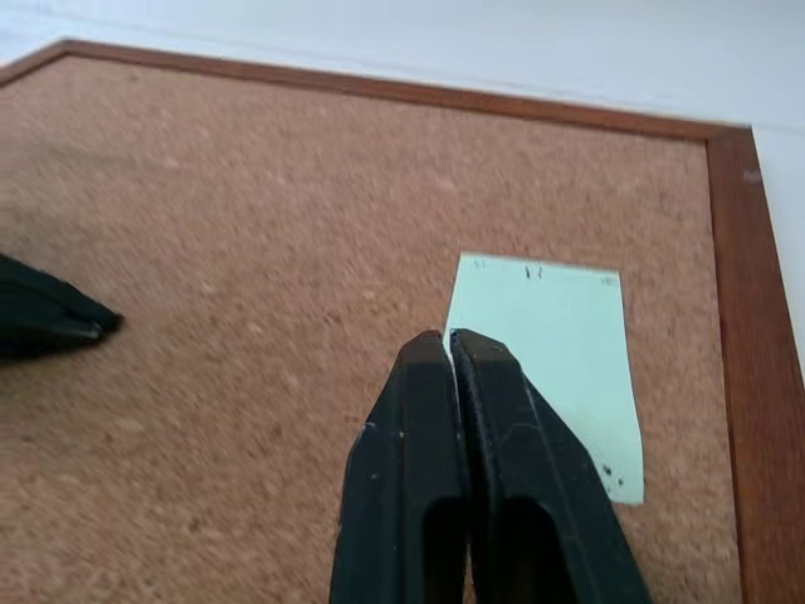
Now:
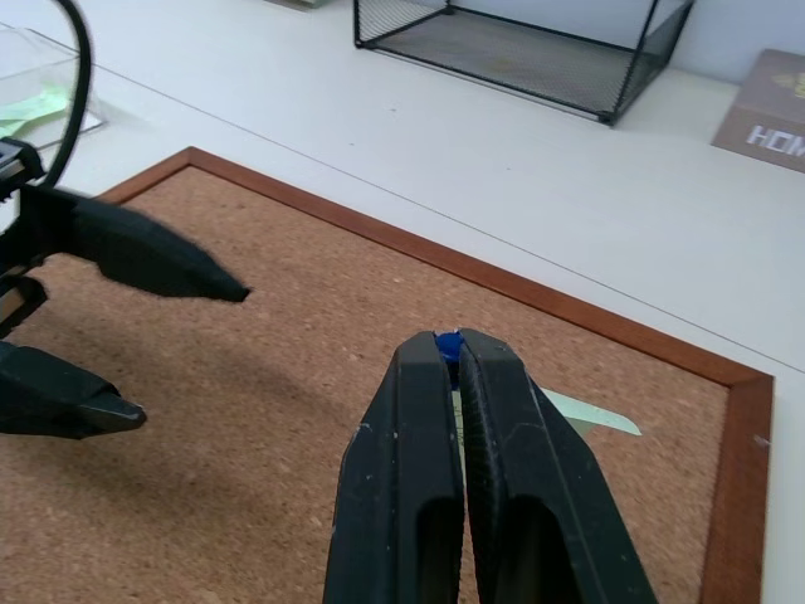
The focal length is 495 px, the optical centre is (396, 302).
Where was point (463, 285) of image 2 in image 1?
[398, 106]
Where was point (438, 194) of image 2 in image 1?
[358, 49]
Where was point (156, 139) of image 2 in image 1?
[26, 47]
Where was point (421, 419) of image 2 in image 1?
on the gripper
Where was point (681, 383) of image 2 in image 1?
[653, 148]
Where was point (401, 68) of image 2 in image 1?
out of view
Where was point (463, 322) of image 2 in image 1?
[404, 134]
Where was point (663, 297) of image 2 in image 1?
[616, 94]
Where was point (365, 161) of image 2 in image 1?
[273, 35]
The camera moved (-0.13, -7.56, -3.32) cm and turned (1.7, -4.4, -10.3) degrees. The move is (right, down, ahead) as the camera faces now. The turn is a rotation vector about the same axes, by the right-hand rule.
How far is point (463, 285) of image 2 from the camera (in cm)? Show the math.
In image 1: (398, 106)
Lens distortion: small
Without the rotation = (398, 106) rotated by (-1.7, 4.4, 10.3) degrees = (469, 129)
Disparity in y = 129 - 285 = -156 px
Pixels from centre = 129 - 302 = -173 px
Depth = (focal length * move down - pixels from centre * move ahead) / disparity = (495 * (-7.56) - (-173) * (-3.32)) / (-156) = (-3742.2 - 574.36) / (-156) = -4316.56 / (-156) = 27.7 cm
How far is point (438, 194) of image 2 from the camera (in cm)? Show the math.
In image 1: (358, 49)
Lens distortion: small
Without the rotation = (358, 49) rotated by (-1.7, 4.4, 10.3) degrees = (440, 68)
Disparity in y = 68 - 194 = -126 px
Pixels from centre = 68 - 302 = -234 px
Depth = (focal length * move down - pixels from centre * move ahead) / disparity = (495 * (-7.56) - (-234) * (-3.32)) / (-126) = (-3742.2 - 776.88) / (-126) = -4519.08 / (-126) = 35.9 cm
